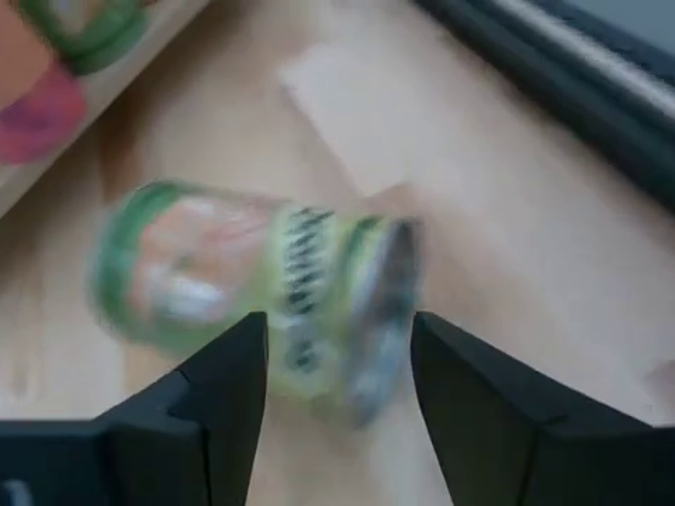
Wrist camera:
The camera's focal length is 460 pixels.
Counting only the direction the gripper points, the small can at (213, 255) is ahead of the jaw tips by 1.4 in.
